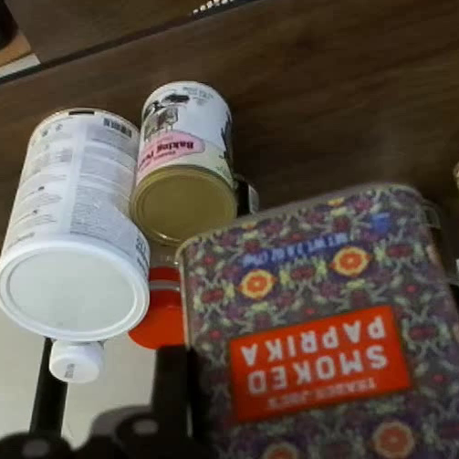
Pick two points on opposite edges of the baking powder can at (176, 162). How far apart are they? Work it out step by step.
True size ≈ 6.1 cm
Edges: (138, 165), (230, 160)
Size in the image = sqrt((230 - 138)^2 + (165 - 160)^2) = 92 px
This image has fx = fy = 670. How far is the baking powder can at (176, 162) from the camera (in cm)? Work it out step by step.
Distance from the camera = focal length * true size / size in the image = 670 * 6.1 / 92 = 44.4 cm
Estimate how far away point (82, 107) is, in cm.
49.8
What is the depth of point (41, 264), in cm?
42.7
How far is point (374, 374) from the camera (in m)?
0.138
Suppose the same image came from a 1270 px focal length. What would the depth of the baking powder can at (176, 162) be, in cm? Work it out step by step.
Distance from the camera = focal length * true size / size in the image = 1270 * 6.1 / 92 = 84.2 cm
